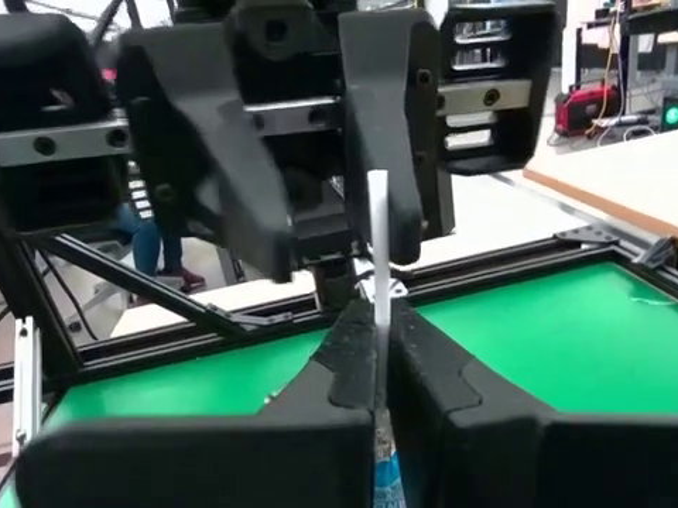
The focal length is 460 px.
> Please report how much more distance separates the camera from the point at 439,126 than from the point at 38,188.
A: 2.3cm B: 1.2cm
A
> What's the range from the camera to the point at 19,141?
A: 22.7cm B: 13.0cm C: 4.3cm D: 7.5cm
B
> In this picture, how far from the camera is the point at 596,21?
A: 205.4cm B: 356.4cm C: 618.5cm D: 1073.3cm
B
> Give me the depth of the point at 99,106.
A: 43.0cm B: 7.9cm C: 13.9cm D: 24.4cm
C
